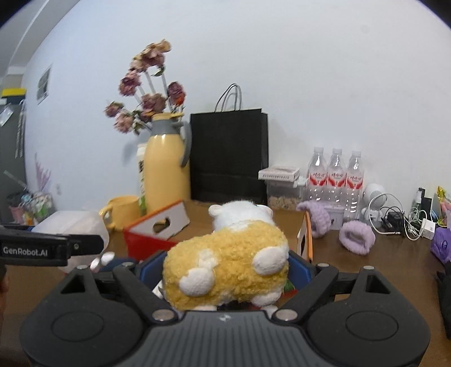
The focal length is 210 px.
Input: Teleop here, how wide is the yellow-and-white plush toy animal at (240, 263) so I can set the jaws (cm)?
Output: roughly 7.2 centimeters
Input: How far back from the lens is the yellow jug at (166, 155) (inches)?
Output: roughly 21.1 inches
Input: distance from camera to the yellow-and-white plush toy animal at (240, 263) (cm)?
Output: roughly 11.5 centimeters
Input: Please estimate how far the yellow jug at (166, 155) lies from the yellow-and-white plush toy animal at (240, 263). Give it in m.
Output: roughly 0.480 meters
